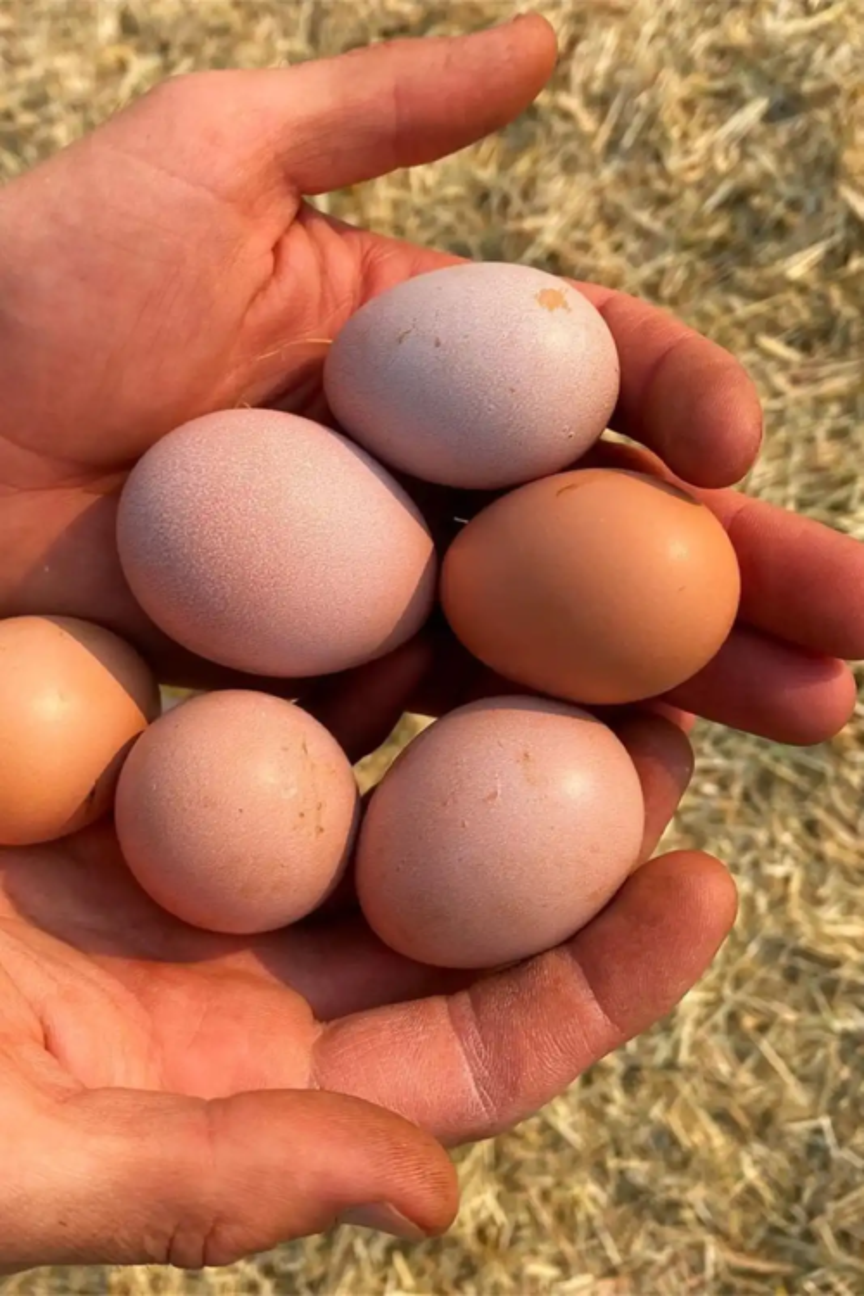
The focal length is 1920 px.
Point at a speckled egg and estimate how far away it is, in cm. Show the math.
Location: (273, 545)
Endpoints: (125, 489), (429, 603)
Apparent span = sqrt((429 - 125)^2 + (603 - 489)^2) = 325 px
True span ≈ 5.8 cm
Distance from the camera = focal length * true span / apparent span = 1920 * 5.8 / 325 = 34.3 cm
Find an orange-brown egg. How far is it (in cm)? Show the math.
Location: (595, 586)
Endpoints: (443, 583), (736, 586)
Apparent span = sqrt((736 - 443)^2 + (586 - 583)^2) = 293 px
True span ≈ 5.1 cm
Distance from the camera = focal length * true span / apparent span = 1920 * 5.1 / 293 = 33.4 cm
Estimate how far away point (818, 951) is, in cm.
43.2
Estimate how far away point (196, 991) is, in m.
0.339
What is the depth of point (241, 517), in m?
0.334
